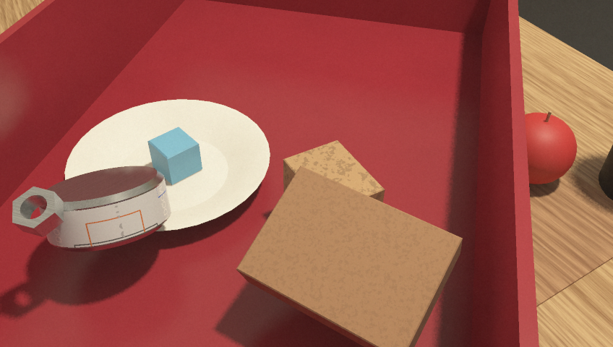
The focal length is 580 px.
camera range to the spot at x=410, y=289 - 336 millimetres.
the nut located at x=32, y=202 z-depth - 366 millimetres.
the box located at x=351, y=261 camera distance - 350 millimetres.
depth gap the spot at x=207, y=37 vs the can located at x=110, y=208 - 324 millimetres.
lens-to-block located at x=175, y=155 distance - 482 millimetres.
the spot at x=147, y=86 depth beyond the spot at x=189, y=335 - 222 millimetres.
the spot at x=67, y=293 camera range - 420 millimetres.
